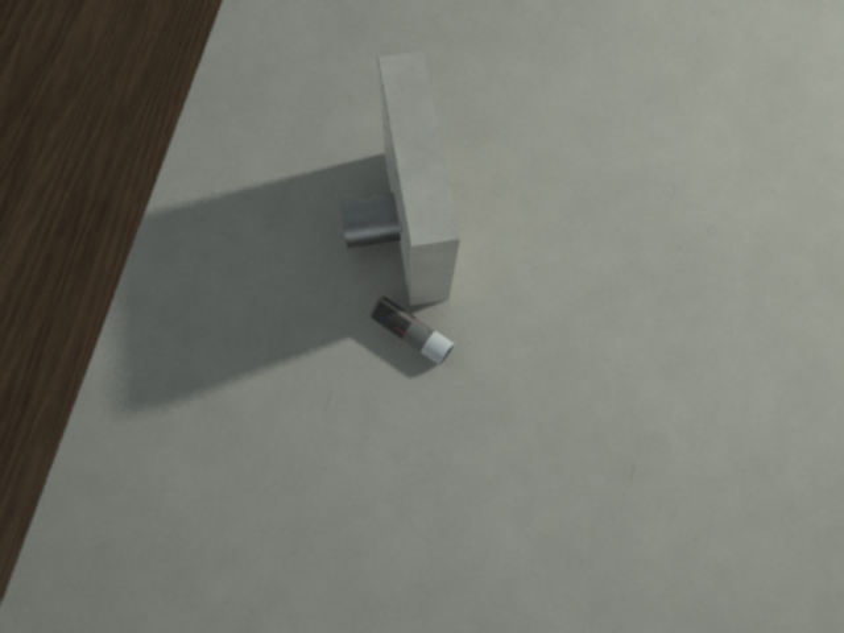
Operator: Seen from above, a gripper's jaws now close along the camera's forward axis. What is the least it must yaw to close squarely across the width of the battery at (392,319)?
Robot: about 35°
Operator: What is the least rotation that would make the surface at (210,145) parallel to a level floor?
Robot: about 0°
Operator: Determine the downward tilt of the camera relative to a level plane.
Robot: about 75°
